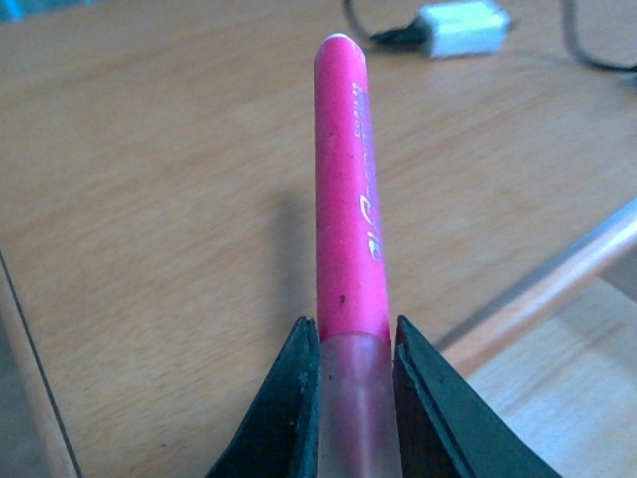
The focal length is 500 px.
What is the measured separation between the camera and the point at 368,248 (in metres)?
0.114

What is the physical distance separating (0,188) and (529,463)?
11.01 inches

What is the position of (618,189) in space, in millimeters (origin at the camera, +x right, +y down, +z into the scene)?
(141, -23, 237)

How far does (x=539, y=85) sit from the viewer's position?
30.2 centimetres

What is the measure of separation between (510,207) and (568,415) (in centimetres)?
21.2

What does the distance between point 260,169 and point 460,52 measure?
0.165 meters

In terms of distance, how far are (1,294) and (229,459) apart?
18.2 cm

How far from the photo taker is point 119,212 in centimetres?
23.8

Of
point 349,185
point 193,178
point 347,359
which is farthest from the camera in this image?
point 193,178

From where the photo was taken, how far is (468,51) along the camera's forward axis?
32.7 centimetres

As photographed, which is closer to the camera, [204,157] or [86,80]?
[204,157]

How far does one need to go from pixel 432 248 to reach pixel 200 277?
0.099m

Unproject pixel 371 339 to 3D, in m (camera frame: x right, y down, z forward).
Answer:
(0.011, 0.020, 0.100)

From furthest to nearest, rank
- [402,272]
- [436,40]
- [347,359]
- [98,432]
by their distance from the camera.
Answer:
[436,40] → [402,272] → [98,432] → [347,359]

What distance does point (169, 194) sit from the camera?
0.245 metres

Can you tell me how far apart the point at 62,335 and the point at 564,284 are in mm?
198

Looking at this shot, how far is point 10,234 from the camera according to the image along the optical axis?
23.1 cm

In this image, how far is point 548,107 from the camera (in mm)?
285

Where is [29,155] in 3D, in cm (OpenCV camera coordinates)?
(-16.4, -4.7, 27.4)

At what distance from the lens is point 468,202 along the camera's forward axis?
22.9 centimetres

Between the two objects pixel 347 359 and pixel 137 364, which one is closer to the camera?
pixel 347 359

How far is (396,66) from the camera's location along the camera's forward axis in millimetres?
321

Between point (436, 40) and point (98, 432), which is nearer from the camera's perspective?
point (98, 432)
